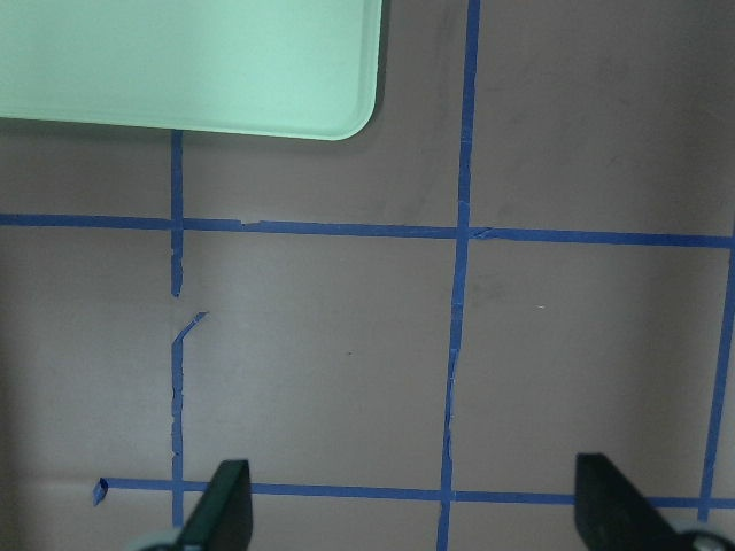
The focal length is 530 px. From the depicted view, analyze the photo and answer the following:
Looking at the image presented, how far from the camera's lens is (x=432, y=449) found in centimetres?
47.4

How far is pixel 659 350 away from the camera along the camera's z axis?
463 millimetres

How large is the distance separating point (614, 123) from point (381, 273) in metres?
0.230

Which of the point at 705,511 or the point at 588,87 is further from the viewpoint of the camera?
the point at 705,511

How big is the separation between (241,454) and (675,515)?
39.7cm

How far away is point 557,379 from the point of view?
1.531 feet

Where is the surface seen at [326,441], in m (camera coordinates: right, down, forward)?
(-0.038, 0.146, 0.474)

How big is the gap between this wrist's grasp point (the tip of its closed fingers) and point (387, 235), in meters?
0.307

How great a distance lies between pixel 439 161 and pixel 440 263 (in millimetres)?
86

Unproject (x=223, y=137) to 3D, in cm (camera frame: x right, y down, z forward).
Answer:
(-12.1, -11.7, 44.4)

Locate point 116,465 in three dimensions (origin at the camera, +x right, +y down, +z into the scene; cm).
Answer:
(-22.6, 16.9, 47.7)

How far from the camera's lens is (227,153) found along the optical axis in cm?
44.5

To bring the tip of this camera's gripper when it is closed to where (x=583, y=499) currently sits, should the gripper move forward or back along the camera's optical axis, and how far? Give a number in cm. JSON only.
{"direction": "back", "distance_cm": 2.1}

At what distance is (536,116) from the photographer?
0.440m

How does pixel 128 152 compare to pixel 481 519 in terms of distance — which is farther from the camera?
pixel 481 519

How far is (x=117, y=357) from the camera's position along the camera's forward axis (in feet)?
1.528

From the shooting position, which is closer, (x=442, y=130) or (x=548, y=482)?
(x=442, y=130)

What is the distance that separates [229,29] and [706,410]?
20.60 inches

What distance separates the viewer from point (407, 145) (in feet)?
1.455

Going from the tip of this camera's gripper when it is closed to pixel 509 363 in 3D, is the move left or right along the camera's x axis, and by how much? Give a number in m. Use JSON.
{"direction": "right", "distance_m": 0.110}

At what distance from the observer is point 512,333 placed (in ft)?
1.515

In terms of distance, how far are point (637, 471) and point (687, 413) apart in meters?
0.067

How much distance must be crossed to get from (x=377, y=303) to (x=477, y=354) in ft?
0.321

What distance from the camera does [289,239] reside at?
45.3 cm

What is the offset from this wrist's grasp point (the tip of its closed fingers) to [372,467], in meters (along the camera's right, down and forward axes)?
(-0.009, 0.112, 0.316)
